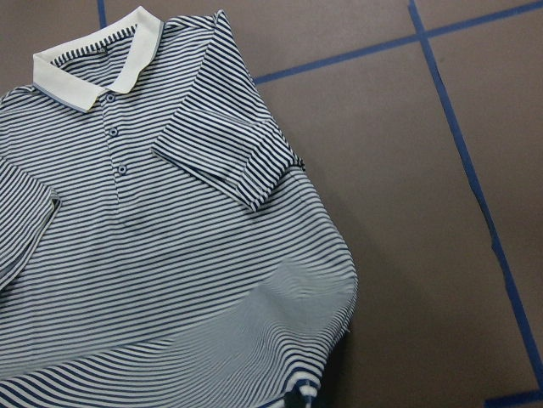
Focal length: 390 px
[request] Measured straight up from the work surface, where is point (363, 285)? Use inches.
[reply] 0.0 in
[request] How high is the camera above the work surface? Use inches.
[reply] 17.0 in
